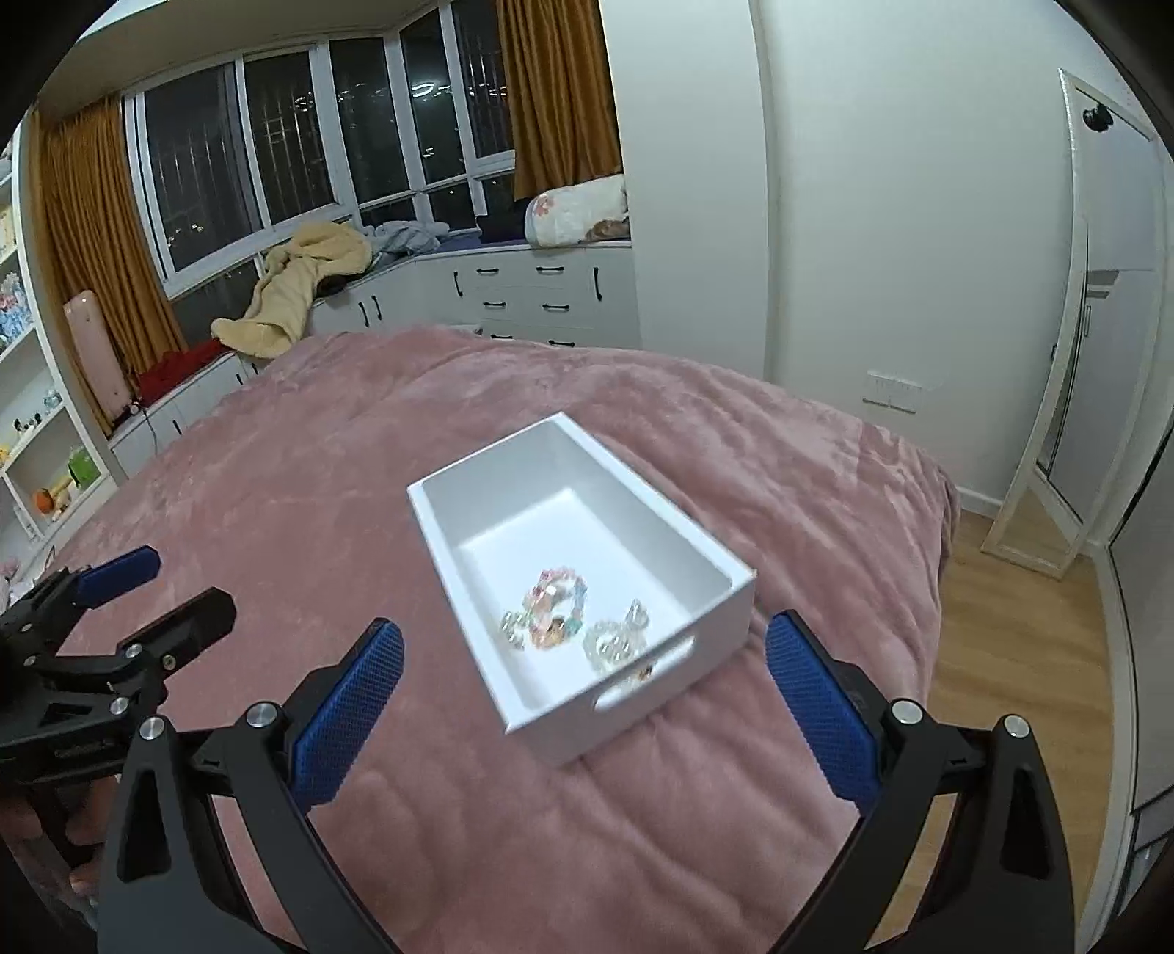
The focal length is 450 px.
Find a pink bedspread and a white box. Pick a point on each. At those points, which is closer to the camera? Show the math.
Pink bedspread: pixel (690, 833), depth ~ 22.3 cm
White box: pixel (544, 498), depth ~ 52.7 cm
Compare the depths: 22.3 < 52.7
Closer to the camera: pink bedspread
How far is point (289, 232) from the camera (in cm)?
180.8
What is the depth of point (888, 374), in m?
1.035
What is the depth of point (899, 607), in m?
0.305
